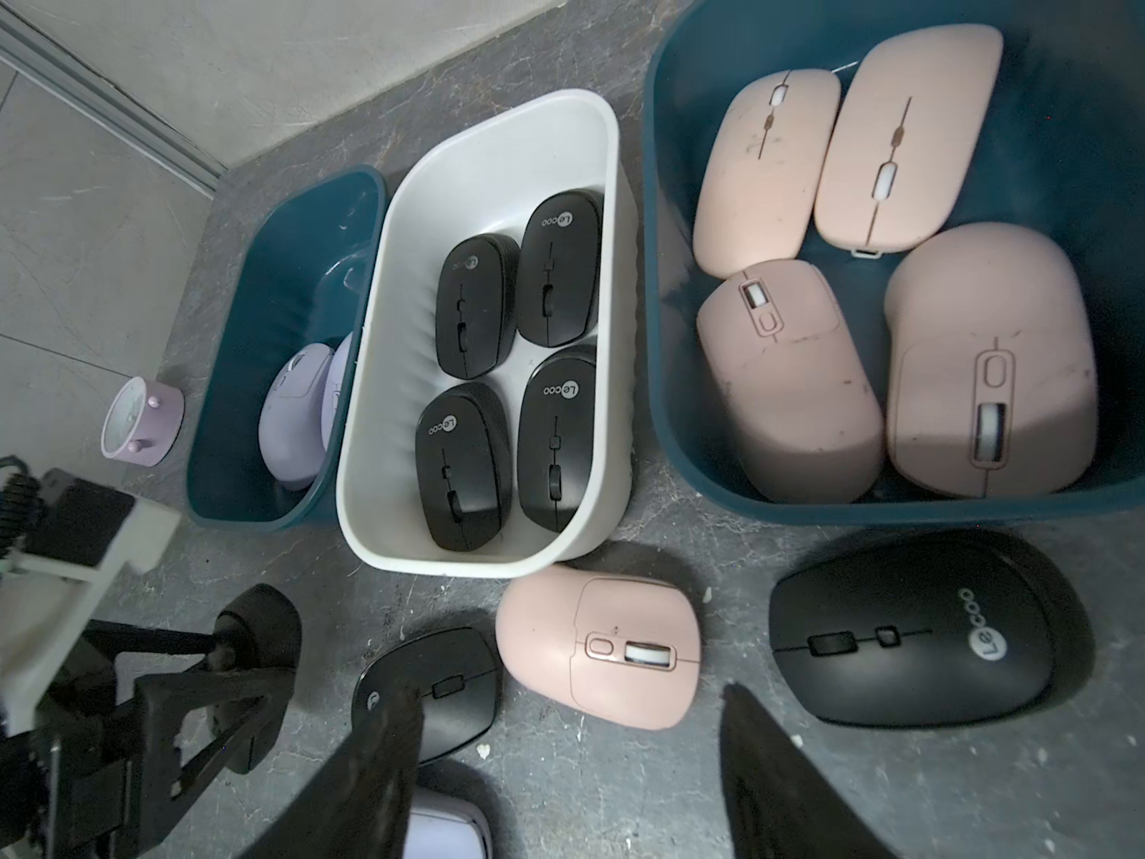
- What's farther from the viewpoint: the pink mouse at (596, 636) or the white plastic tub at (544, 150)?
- In terms of distance to the camera, between the pink mouse at (596, 636) and the white plastic tub at (544, 150) the larger belongs to the white plastic tub.
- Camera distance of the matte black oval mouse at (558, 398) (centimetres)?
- The depth of the matte black oval mouse at (558, 398) is 25.2 centimetres.
